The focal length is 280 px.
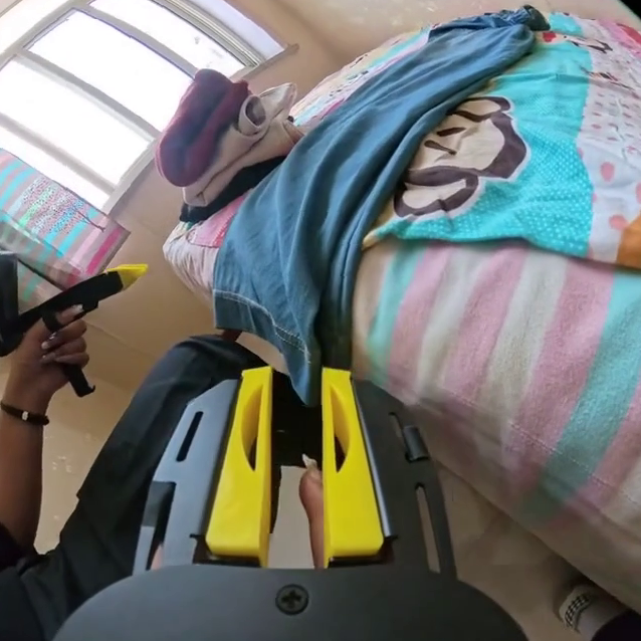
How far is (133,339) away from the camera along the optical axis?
135.0 centimetres

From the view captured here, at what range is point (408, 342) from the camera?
15.6 cm

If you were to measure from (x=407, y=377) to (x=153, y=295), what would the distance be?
5.030 feet

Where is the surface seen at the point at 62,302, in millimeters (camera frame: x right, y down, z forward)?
(-295, -38, 246)

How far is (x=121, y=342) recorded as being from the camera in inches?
51.73

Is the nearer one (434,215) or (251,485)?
(251,485)

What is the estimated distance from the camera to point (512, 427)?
0.346ft

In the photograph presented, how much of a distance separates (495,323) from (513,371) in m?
0.02

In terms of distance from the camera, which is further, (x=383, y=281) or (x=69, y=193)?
(x=69, y=193)

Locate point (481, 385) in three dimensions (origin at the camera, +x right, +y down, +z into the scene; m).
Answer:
(0.075, 0.026, 0.117)

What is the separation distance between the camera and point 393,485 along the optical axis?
0.216 feet

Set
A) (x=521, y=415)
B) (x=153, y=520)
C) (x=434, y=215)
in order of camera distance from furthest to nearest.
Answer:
(x=434, y=215), (x=521, y=415), (x=153, y=520)

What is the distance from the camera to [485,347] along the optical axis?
0.12 m

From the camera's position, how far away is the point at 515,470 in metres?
0.11

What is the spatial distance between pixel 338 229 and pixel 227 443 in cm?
17.8

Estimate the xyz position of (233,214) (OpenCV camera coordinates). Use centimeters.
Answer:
(-14.6, -18.9, 47.1)

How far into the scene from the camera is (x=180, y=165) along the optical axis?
0.48 metres

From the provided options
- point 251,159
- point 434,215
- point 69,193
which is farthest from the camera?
point 69,193

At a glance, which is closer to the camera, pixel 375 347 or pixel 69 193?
pixel 375 347

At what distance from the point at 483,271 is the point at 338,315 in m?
0.10

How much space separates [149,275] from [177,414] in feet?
4.16

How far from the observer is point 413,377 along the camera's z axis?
0.511 ft

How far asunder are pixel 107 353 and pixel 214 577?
169.1 centimetres
